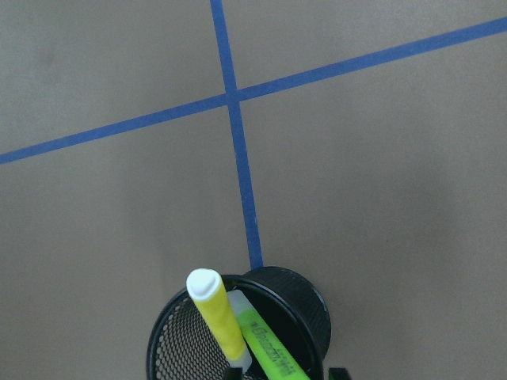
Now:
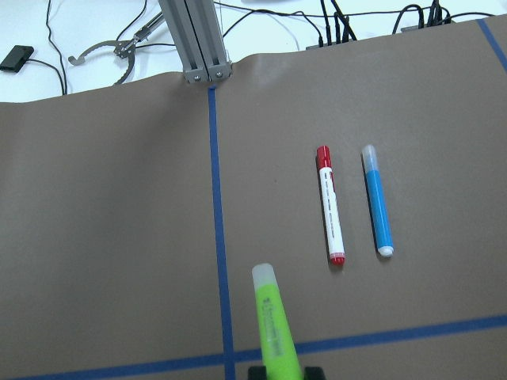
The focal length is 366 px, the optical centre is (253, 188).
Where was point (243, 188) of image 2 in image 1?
out of view
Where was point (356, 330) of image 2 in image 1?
[392, 41]
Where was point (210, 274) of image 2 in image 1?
[201, 7]
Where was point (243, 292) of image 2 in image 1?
[244, 21]
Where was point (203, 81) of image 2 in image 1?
out of view
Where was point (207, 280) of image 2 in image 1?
[198, 16]
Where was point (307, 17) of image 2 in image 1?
out of view
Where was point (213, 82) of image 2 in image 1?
out of view
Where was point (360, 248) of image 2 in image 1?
out of view
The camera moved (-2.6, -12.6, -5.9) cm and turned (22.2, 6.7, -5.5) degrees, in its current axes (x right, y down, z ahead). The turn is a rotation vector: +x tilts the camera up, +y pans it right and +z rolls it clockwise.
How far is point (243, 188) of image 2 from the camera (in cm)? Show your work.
In image 1: out of view, so can't triangulate
Depth by eye ≈ 45.0 cm
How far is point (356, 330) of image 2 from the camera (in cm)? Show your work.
In image 1: (392, 41)
Lens distortion: small
With the camera's turn undone = (392, 41) rotated by (-22.2, -6.7, 5.5) degrees = (343, 203)
Shift in y = 203 − 330 = -127 px
Pixels from centre = 203 − 188 = 15 px
Depth = (focal length × move down − pixels from centre × move ahead) ÷ shift = (366 × (-12.6) − 15 × (-5.9)) ÷ (-127) = (-4611.6 − (-88.5)) ÷ (-127) = -4523.1 ÷ (-127) = 35.6 cm
